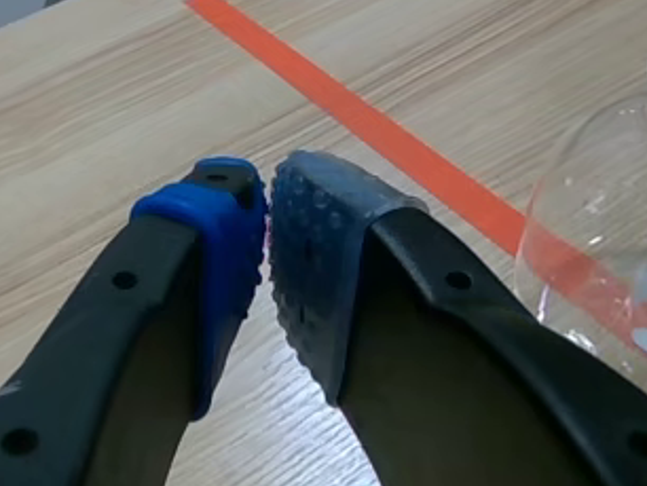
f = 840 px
Seen from the camera, pixel (535, 26) lies at a depth of 45 cm.
The distance between the lens and pixel (436, 195) is 37 cm.
Looking through the camera, pixel (172, 229) is about 10 cm away.
